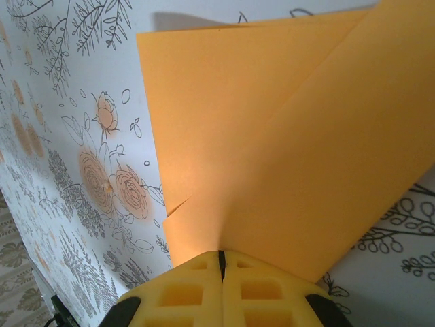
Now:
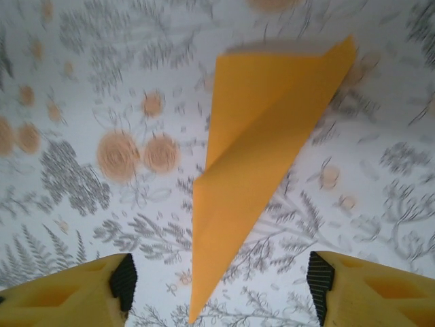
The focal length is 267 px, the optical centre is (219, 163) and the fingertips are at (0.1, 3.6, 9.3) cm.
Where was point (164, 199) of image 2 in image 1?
[148, 252]
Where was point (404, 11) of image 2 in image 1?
out of view
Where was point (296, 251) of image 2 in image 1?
out of view
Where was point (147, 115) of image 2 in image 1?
[104, 130]
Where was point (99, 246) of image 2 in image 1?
[111, 273]
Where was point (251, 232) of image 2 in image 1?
out of view
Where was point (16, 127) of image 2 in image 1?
[25, 126]
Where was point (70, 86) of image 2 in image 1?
[36, 80]
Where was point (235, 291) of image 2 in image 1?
out of view
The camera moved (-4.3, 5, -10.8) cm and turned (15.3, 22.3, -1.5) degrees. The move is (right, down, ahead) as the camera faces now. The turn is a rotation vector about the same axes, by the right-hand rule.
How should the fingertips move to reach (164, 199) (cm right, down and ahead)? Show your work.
Same point in image 1: (148, 252)
Lens distortion: small
Corrected for the turn = (148, 252) rotated by (-15.3, -22.3, 1.5) degrees = (-14, 373)
Disparity in x = -14 − 164 = -178 px
Pixels from centre = -14 − 219 = -233 px
Depth = (focal length × move right − pixels from centre × move ahead) / disparity = (267 × (-4.3) − (-233) × (-10.8)) / (-178) = (-1148.1 − 2516.4) / (-178) = -3664.5 / (-178) = 20.6 cm
Right of the camera = (x − centre x) × depth / focal length = (164 − 219) × 20.6 / 267 = -4.2 cm
Down from the camera = (y − centre y) × depth / focal length = (199 − 163) × 20.6 / 267 = 2.8 cm
Offset = (right, down, depth) − fingertips = (-4.2, 2.8, 20.6) − (0.1, 3.6, 9.3) = (-4.3, -0.8, 11.3) cm
If I closed now, would that point be between the fingertips? no
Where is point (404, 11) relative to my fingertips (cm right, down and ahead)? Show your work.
Same point in image 1: out of view, so can't triangulate
Estimated depth ≈ 14.3 cm
Right of the camera = (x − centre x) × depth / focal length = (404 − 219) × 14.3 / 267 = 9.9 cm
Down from the camera = (y − centre y) × depth / focal length = (11 − 163) × 14.3 / 267 = -8.1 cm
Offset = (right, down, depth) − fingertips = (9.9, -8.1, 14.3) − (0.1, 3.6, 9.3) = (9.8, -11.7, 5.0) cm
If I closed now, would that point be between the fingertips? no
